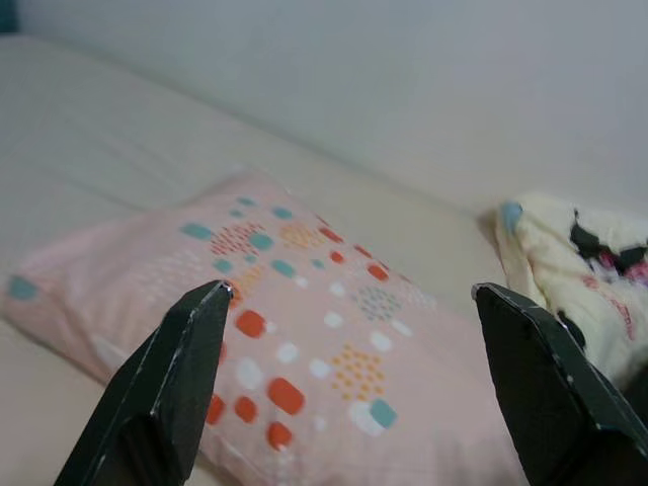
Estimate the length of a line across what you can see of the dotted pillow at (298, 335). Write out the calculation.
True size ≈ 30.6 cm
Endpoints: (213, 464), (358, 245)
Size in pixels = √((358 - 213)² + (464 - 245)²) = 263 px
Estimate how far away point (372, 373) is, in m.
0.413
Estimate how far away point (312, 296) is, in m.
0.451
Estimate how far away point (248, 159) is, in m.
0.861
